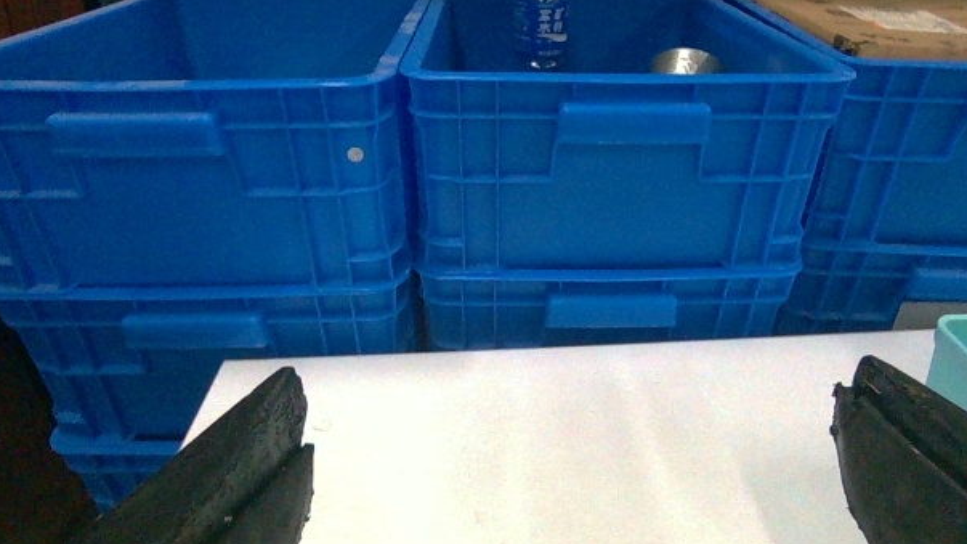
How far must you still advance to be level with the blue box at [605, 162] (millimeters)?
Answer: 357 millimeters.
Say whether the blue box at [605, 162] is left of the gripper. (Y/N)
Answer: N.
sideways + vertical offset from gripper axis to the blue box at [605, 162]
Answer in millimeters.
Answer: 56 millimeters to the right, 114 millimeters down.
